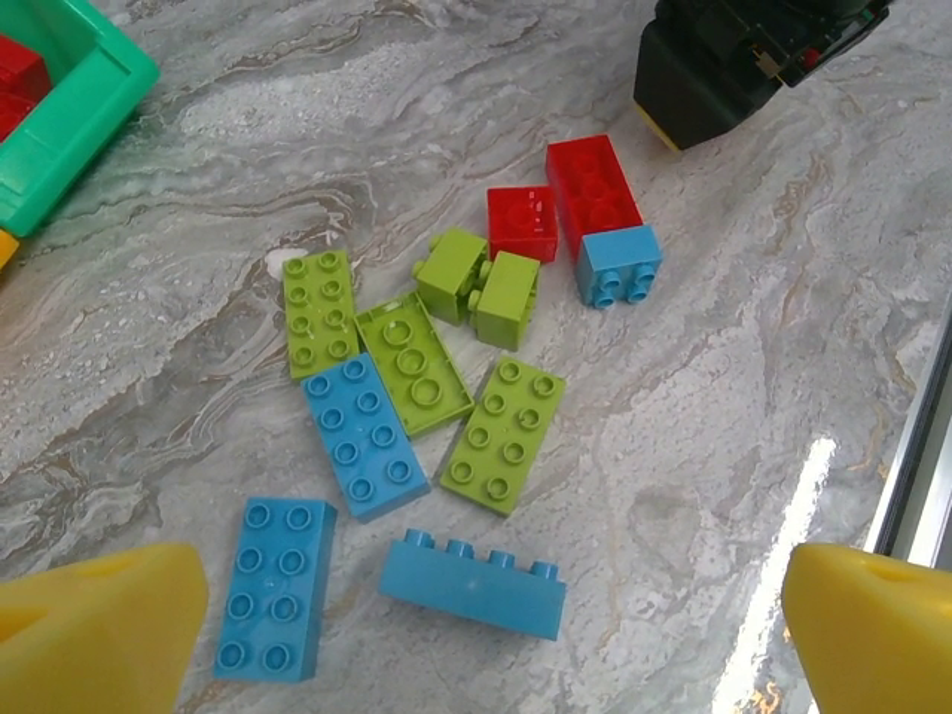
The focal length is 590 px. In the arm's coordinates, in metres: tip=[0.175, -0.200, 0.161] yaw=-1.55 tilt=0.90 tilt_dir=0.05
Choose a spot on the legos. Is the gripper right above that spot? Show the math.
Legos: at (365, 435)
Where the gripper would land: (506, 612)
Offset right in the image ≈ -0.057 m
Offset up in the image ≈ 0.066 m
Image right, in the arm's axes = (cos(yaw), sin(yaw)) = (cos(-1.55), sin(-1.55)) = (0.021, -1.000)
Image up, in the arm's axes = (-sin(yaw), cos(yaw)) = (1.000, 0.021)
Move = offset right * image right + offset up * image up = -0.057 * (0.021, -1.000) + 0.066 * (1.000, 0.021) = (0.065, 0.058) m
Target = tip + move = (0.175, -0.200) + (0.065, 0.058) = (0.240, -0.142) m
Distance to move = sqrt(0.065^2 + 0.058^2) = 0.087 m
Lined up (within 0.02 m)? 0.087 >= 0.02, so no
